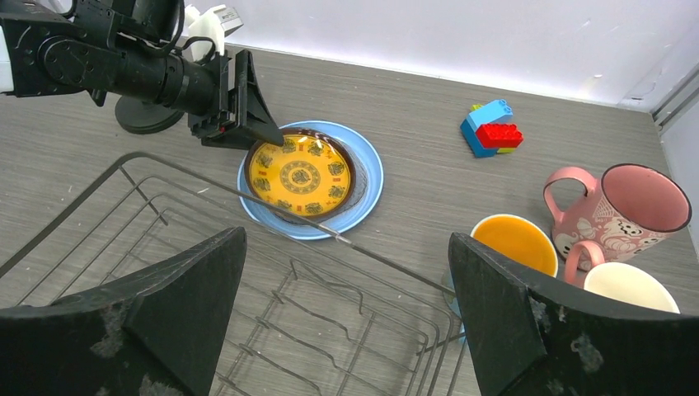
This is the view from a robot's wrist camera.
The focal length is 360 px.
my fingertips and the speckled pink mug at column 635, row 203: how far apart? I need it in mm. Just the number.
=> 399
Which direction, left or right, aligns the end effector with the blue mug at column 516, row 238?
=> right
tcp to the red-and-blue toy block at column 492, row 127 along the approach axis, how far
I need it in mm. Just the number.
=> 333
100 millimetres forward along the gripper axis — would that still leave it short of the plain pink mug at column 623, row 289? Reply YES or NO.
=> NO
